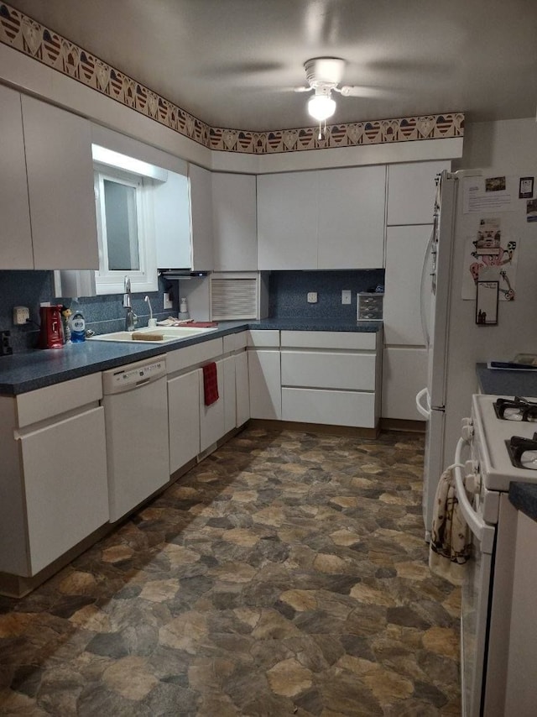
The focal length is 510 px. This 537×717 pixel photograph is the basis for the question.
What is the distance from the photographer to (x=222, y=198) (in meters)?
4.23

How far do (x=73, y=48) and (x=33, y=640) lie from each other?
2.68 m

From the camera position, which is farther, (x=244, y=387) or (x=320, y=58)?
(x=244, y=387)

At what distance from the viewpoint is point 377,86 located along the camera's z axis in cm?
316

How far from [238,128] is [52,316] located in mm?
2329

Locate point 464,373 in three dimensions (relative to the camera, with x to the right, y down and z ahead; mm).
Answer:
(889, 67, 2295)

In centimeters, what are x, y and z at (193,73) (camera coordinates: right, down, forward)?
(-44, -166, 295)

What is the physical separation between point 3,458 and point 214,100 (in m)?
2.68

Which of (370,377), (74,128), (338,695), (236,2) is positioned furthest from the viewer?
(370,377)

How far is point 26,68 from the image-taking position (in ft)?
7.33

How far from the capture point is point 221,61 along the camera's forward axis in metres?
2.78

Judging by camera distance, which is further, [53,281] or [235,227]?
[235,227]

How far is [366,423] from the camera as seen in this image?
4.00 meters

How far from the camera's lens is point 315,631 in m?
1.87

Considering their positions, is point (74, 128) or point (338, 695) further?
point (74, 128)

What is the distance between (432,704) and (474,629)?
0.52 metres

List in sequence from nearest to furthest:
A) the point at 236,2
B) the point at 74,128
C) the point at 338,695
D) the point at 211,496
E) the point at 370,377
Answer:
the point at 338,695 → the point at 236,2 → the point at 74,128 → the point at 211,496 → the point at 370,377

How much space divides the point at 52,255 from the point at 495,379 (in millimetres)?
2072

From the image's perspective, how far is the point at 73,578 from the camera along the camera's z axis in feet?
7.24

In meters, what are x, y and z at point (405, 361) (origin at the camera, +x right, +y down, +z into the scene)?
(1.10, 0.02, 4.07)

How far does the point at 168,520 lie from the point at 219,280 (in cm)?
226

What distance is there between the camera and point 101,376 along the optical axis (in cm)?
237

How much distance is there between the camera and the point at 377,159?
395 cm
